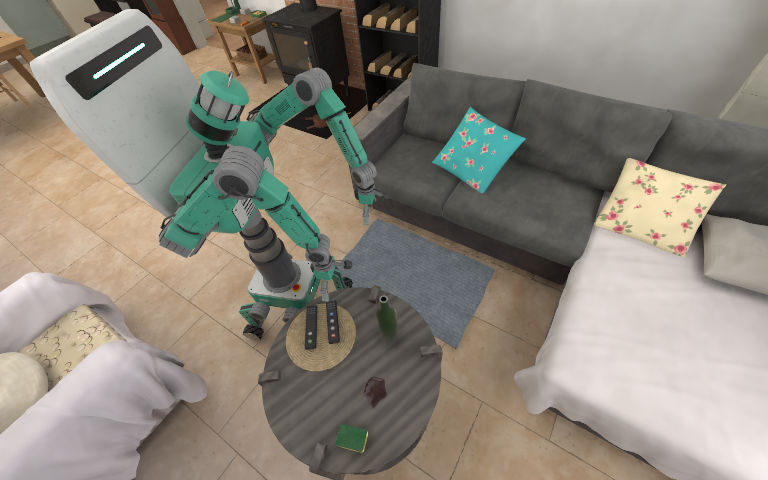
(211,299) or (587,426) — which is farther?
(211,299)

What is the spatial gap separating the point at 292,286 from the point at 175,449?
968 millimetres

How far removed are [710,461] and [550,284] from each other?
1.023 metres

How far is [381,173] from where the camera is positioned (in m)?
2.148

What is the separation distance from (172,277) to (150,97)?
1.641m

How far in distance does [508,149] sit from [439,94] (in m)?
0.584

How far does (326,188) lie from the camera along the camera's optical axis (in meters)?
2.726

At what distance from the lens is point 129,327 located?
2.063 metres

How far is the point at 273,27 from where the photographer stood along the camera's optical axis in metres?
3.044

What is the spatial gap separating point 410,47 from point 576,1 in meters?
1.356

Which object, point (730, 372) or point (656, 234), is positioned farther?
point (656, 234)

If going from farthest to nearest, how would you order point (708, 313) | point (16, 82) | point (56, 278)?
point (16, 82)
point (56, 278)
point (708, 313)

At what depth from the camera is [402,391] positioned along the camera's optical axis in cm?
120.6

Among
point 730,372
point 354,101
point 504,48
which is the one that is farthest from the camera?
point 354,101

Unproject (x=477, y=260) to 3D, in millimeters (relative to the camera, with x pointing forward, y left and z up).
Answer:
(2169, -612, -134)

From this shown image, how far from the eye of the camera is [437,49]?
9.595 feet

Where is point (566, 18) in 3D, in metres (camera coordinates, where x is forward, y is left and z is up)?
(2.313, -1.274, 1.546)

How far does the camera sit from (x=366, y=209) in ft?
4.377

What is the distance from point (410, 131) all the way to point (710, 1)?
1848 mm

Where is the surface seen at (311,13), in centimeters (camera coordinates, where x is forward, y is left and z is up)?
(302.1, 66.1, 206.6)

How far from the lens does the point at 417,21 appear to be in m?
2.579

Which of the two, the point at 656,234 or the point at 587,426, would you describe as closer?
the point at 587,426

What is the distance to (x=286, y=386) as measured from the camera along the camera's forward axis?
4.098ft
